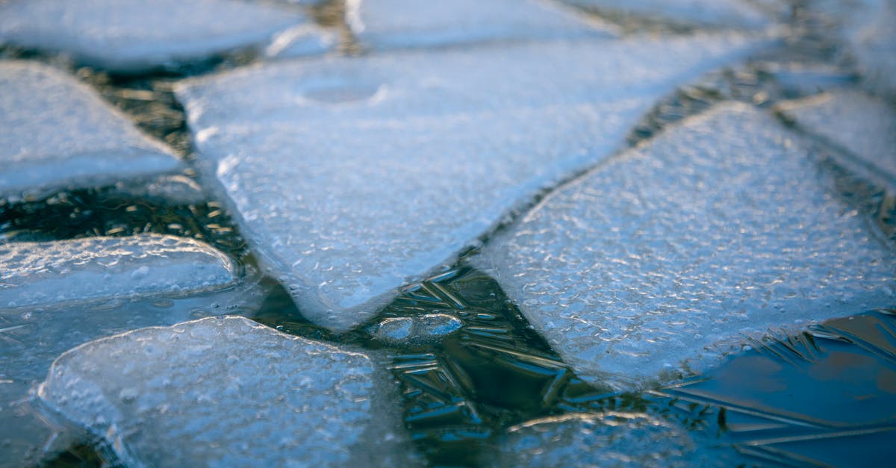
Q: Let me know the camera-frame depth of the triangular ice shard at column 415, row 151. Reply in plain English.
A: 56.0 centimetres or so.
